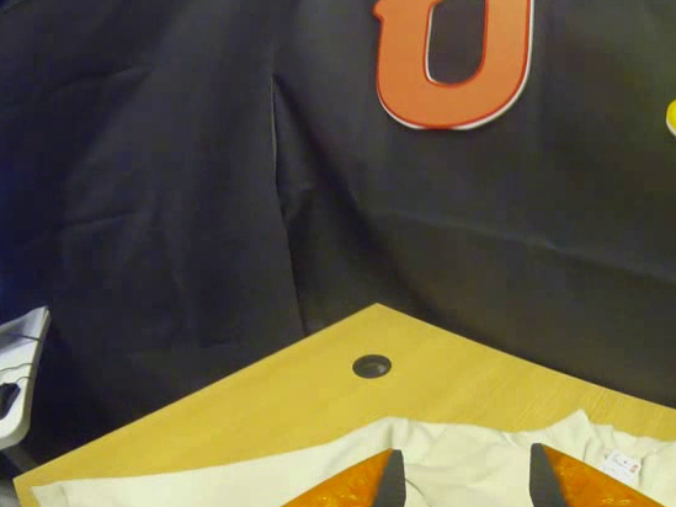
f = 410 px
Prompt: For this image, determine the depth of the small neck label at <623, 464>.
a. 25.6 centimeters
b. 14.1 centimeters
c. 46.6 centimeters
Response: a. 25.6 centimeters

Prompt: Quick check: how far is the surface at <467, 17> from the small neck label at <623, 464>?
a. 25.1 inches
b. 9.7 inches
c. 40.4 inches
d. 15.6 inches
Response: a. 25.1 inches

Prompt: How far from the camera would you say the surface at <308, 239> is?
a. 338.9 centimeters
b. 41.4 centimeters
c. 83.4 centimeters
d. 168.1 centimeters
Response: c. 83.4 centimeters

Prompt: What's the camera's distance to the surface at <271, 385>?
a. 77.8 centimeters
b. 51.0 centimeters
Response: b. 51.0 centimeters

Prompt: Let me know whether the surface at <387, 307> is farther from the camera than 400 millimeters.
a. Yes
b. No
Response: a. Yes

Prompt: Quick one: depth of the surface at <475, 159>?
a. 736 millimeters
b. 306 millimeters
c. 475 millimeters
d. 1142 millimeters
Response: c. 475 millimeters

